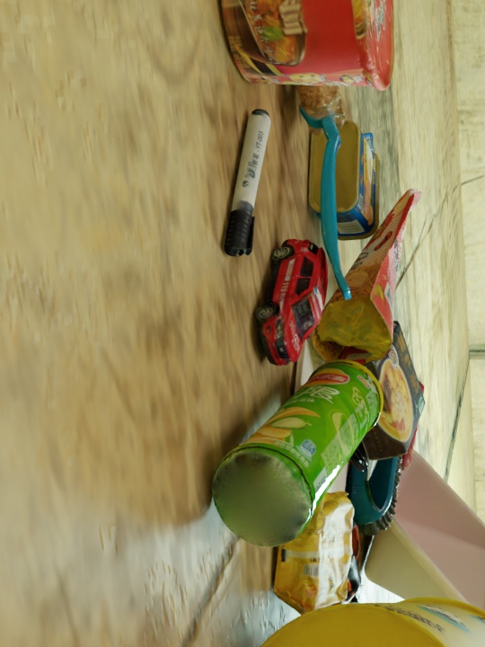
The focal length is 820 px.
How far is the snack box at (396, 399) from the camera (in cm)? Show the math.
Opposite edges: (397, 321), (389, 458)
Physical size ~ 14.2 cm
Apparent size = sqrt((397 - 389)**2 + (458 - 321)**2) = 137 px
Depth = focal length * physical size / apparent size = 820 * 14.2 / 137 = 85.0 cm
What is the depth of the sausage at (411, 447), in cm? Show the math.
Opposite edges: (423, 383), (403, 469)
Physical size ~ 11.8 cm
Apparent size = sqrt((423 - 403)**2 + (469 - 383)**2) = 88 px
Depth = focal length * physical size / apparent size = 820 * 11.8 / 88 = 110.0 cm
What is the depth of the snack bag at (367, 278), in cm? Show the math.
Opposite edges: (406, 190), (374, 360)
Physical size ~ 17.3 cm
Apparent size = sqrt((406 - 374)**2 + (360 - 190)**2) = 173 px
Depth = focal length * physical size / apparent size = 820 * 17.3 / 173 = 82.0 cm
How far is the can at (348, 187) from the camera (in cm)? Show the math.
Opposite edges: (345, 120), (347, 239)
Physical size ~ 12.3 cm
Apparent size = sqrt((347 - 345)**2 + (239 - 120)**2) = 119 px
Depth = focal length * physical size / apparent size = 820 * 12.3 / 119 = 84.8 cm
